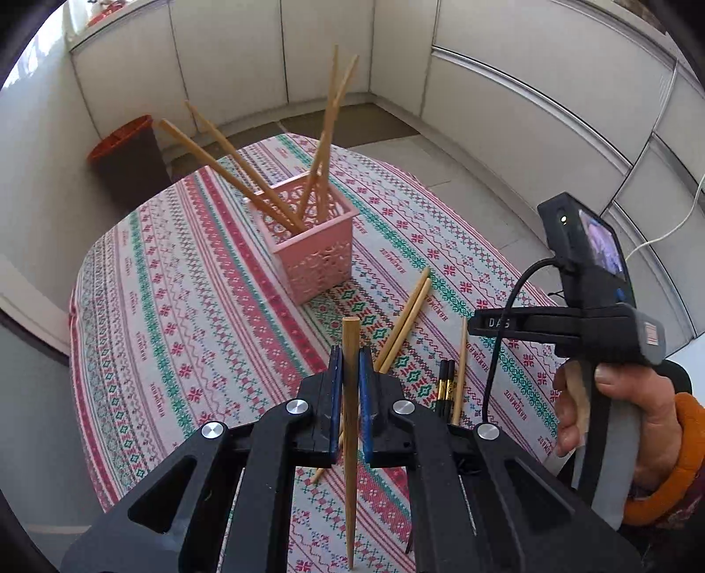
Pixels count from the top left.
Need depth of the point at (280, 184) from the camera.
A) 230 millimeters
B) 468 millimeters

A

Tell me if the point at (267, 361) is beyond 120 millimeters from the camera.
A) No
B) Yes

B

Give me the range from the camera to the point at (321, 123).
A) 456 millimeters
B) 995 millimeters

B

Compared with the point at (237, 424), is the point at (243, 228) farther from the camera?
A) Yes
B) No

A

